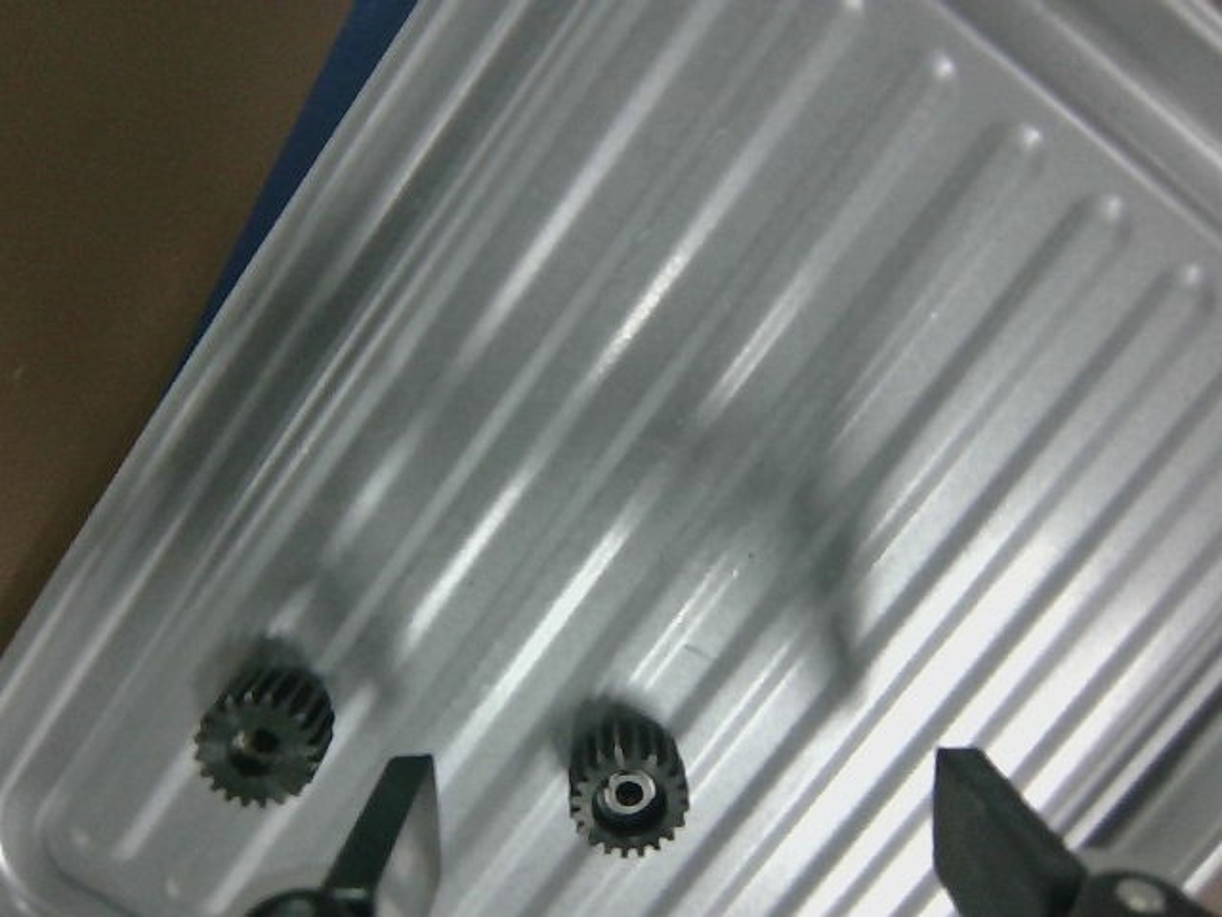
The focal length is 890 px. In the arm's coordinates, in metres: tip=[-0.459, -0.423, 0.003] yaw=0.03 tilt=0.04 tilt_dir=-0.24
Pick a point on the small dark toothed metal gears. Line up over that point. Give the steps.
Small dark toothed metal gears: pixel (625, 784)
Spot straight below the gripper: (680, 778)
Offset right in the image ≈ -0.010 m
Offset up in the image ≈ -0.002 m
Image right, in the arm's axes = (cos(yaw), sin(yaw)) = (cos(0.03), sin(0.03)) = (1.000, 0.030)
Image up, in the arm's axes = (-sin(yaw), cos(yaw)) = (-0.030, 1.000)
Move = offset right · image right + offset up · image up = -0.010 · (1.000, 0.030) + (-0.002) · (-0.030, 1.000) = (-0.010, -0.002) m
Target = tip + move = (-0.459, -0.423) + (-0.010, -0.002) = (-0.469, -0.425) m
Distance to move = √((-0.010)² + (-0.002)²) = 0.010 m
Lined up before moving (within 0.02 m)? 0.010 < 0.02, so yes
